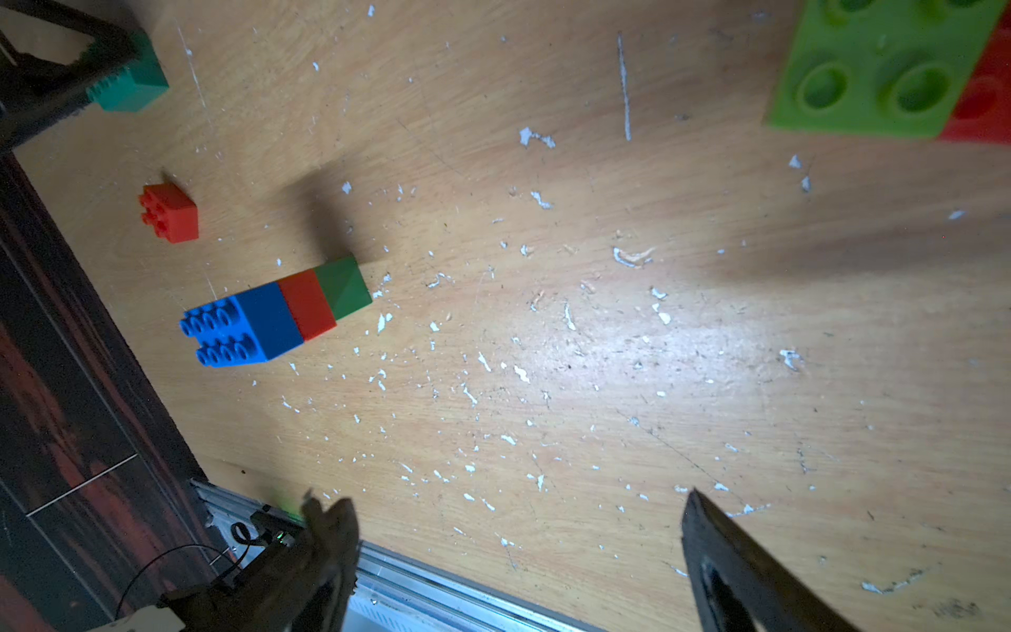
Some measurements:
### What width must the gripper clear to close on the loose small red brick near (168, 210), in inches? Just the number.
1.8

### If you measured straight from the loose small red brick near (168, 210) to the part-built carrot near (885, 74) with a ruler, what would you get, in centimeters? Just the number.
40.0

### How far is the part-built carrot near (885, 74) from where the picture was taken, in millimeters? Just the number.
73

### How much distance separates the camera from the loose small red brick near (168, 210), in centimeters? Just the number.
27.4

